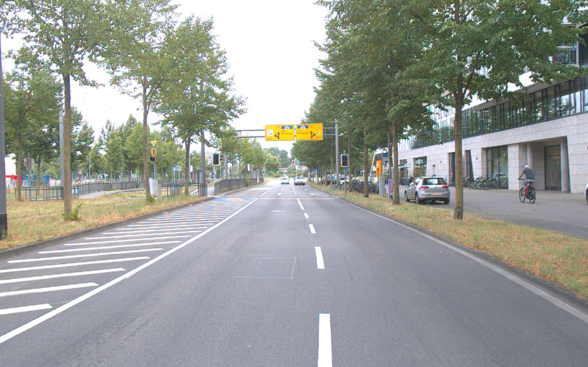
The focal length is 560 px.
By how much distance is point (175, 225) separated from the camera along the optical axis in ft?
58.6

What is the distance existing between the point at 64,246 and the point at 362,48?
11.1 meters

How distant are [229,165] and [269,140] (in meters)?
5.12

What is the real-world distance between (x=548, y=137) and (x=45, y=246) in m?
35.8

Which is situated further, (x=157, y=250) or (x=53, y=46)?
(x=53, y=46)

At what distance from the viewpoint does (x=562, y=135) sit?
36.9 m

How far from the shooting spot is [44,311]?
629cm

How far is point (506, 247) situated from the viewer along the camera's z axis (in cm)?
1061

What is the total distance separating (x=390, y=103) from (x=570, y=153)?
1421 centimetres

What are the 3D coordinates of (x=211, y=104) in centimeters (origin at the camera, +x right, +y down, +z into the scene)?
(-511, -468, 3427)

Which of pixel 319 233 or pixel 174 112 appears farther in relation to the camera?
pixel 174 112

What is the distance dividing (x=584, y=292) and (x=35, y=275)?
25.5 ft

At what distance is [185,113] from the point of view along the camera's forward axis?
3480 cm

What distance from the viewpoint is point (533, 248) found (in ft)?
33.9

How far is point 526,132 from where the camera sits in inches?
1674

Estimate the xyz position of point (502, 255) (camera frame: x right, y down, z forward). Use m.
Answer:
(3.69, 1.21, 9.88)

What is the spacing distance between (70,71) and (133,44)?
9.50 feet

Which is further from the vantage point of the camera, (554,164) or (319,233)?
(554,164)

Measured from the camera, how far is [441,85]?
593 inches

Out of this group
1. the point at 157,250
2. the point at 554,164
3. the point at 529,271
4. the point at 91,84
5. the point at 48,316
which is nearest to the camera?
the point at 48,316

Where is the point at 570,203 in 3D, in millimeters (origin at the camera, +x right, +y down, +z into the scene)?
(13031, 897, 26321)

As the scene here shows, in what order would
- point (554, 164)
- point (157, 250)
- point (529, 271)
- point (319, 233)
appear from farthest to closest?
1. point (554, 164)
2. point (319, 233)
3. point (157, 250)
4. point (529, 271)

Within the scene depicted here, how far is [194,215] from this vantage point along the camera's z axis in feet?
76.4
